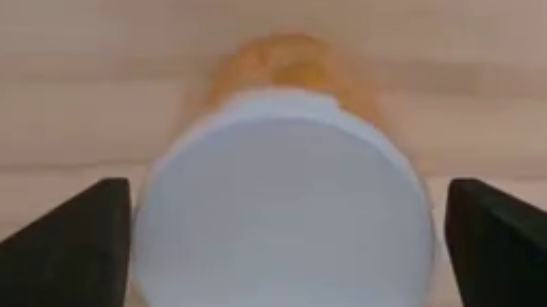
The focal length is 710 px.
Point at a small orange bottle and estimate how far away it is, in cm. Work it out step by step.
Pixel: (284, 228)
Opposite edges: (173, 141), (425, 305)
Size in the image = √((425 - 173)² + (305 - 141)²) = 301 px
True size ≈ 4.6 cm
Distance from the camera = focal length · true size / size in the image = 710 · 4.6 / 301 = 10.9 cm
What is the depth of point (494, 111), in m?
0.167
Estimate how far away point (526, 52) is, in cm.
16.3
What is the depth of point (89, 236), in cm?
8.3
